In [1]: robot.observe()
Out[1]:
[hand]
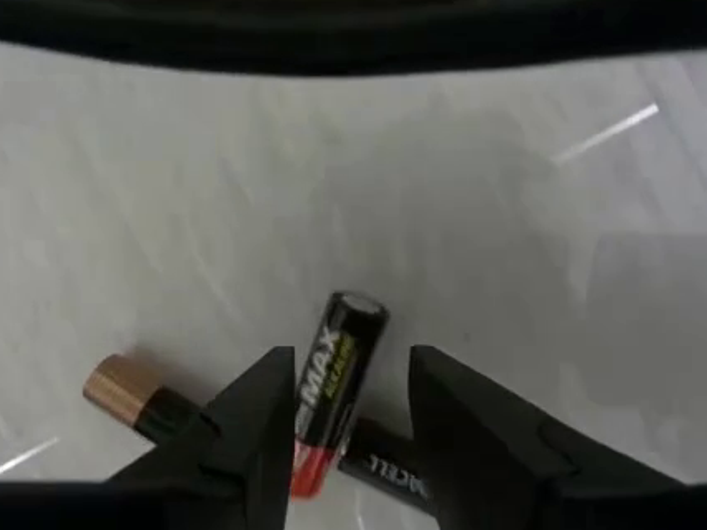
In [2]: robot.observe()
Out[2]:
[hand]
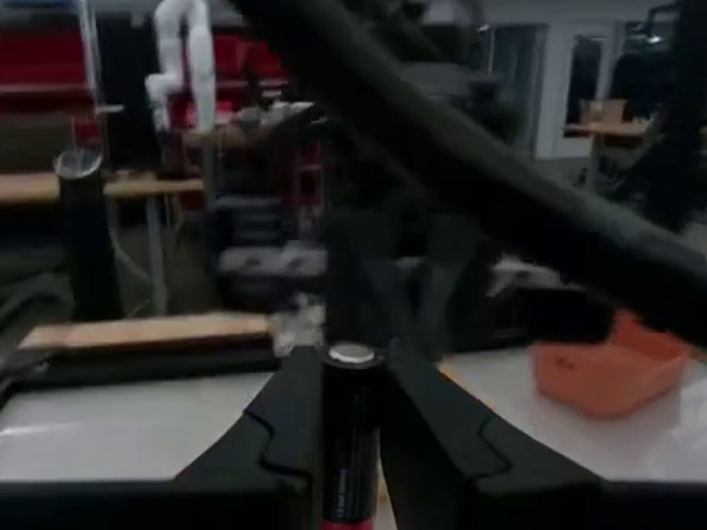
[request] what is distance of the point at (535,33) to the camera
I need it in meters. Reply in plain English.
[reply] In camera coordinates, the point at (535,33) has a depth of 5.464 m.
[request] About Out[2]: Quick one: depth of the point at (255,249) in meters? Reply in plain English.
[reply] The point at (255,249) is at a depth of 0.251 m.
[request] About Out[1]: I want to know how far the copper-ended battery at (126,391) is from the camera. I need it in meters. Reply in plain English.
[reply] The copper-ended battery at (126,391) lies at roughly 0.122 m from the camera.
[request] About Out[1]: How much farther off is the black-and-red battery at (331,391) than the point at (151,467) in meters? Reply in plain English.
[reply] From the camera, the black-and-red battery at (331,391) is more distant than the point at (151,467) by 0.057 m.
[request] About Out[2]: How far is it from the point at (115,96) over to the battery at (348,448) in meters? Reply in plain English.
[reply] Straight-line distance, the point at (115,96) to the battery at (348,448): 3.718 m.
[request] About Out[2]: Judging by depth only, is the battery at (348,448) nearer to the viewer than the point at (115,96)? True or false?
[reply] True.
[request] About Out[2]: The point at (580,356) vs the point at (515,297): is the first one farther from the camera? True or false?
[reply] True.
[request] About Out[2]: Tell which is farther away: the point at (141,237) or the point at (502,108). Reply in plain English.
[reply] Between the point at (502,108) and the point at (141,237), the one that lies farther from the camera is the point at (141,237).
